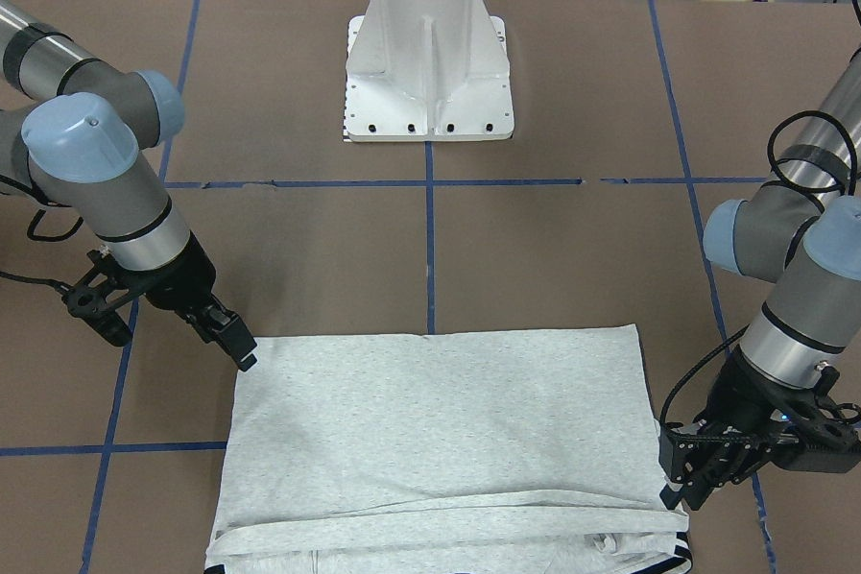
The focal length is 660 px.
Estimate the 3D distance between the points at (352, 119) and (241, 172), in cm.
18.7
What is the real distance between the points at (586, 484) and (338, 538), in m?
0.30
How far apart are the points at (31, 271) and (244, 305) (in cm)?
30.2
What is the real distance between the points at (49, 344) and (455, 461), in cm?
55.0
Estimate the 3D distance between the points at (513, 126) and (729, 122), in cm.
35.6
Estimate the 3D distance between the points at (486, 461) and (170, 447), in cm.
38.8
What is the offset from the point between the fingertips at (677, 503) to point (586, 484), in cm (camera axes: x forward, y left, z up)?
11.8, 7.4, -0.4
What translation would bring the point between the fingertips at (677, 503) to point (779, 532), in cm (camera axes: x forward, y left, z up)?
11.8, -16.0, -6.2
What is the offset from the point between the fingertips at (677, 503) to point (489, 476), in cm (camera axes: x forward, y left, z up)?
12.3, 19.4, 0.5
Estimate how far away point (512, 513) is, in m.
0.77
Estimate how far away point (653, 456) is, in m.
0.83
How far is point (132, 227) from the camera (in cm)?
59.7
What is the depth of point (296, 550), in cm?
75.5
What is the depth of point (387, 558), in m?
0.77
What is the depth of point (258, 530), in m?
0.75
